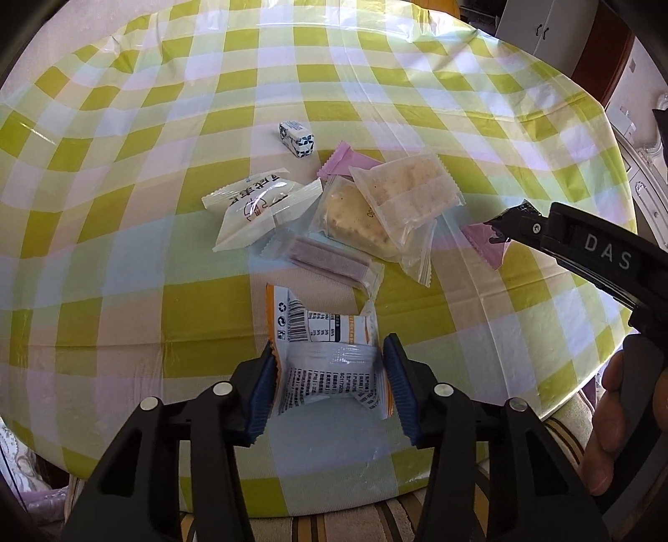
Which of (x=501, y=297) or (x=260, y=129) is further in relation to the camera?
(x=260, y=129)

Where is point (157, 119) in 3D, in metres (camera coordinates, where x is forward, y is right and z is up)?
(0.220, -0.225, 0.200)

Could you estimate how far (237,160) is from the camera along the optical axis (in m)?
0.19

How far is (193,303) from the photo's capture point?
0.13 meters

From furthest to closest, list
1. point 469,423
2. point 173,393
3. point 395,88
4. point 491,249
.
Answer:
point 395,88, point 491,249, point 173,393, point 469,423

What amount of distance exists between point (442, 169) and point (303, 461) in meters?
0.20

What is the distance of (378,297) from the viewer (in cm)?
14.7

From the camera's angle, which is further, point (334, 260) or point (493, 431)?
point (334, 260)

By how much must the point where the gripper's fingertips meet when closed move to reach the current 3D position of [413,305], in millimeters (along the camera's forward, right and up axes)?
(16, 47, 18)

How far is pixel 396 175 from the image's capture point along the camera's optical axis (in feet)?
0.46

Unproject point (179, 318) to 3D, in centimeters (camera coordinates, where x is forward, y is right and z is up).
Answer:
(12.8, -9.0, -2.4)

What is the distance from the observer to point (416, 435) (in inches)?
2.48

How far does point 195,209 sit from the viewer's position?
0.16m

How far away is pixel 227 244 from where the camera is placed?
122 millimetres

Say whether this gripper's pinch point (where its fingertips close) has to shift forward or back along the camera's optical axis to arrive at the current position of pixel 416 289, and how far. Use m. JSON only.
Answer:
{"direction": "forward", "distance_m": 0.021}

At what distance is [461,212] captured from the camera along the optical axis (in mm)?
189

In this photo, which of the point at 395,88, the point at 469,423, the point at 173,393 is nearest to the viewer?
the point at 469,423

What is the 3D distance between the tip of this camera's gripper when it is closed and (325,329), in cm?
2.8

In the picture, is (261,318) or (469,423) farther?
(261,318)

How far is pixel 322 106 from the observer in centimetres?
24.9

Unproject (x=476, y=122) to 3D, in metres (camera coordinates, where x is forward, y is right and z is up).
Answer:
(0.276, 0.201, 0.221)

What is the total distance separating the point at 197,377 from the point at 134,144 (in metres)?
0.28

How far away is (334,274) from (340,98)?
9.74 inches

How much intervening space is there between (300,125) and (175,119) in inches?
6.98

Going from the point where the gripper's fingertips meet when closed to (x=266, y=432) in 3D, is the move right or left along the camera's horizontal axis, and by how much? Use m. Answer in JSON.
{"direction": "left", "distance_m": 0.034}

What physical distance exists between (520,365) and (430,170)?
146 mm

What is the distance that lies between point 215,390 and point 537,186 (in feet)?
1.23
